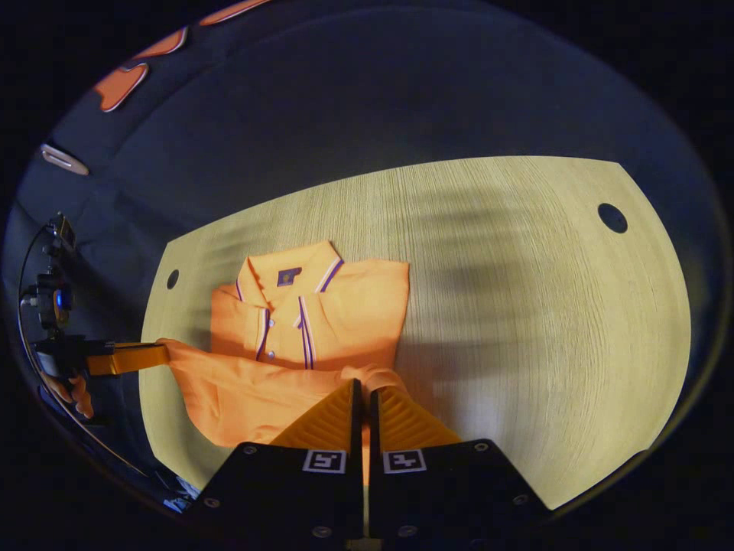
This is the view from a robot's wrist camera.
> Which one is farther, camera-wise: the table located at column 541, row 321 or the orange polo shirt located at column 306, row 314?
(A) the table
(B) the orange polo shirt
(B) the orange polo shirt
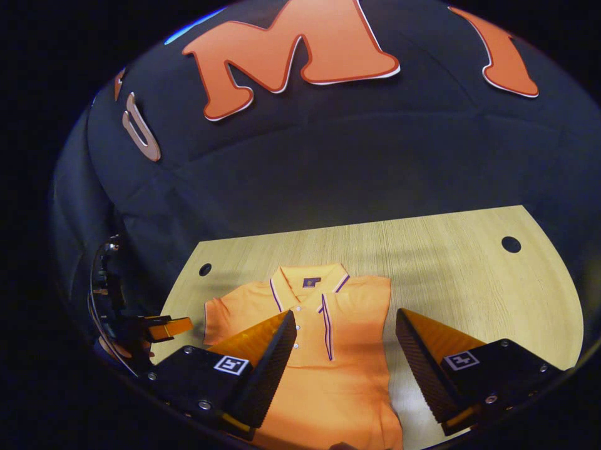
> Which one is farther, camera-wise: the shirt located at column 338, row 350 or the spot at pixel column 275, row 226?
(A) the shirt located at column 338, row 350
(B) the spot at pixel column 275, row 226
(B) the spot at pixel column 275, row 226
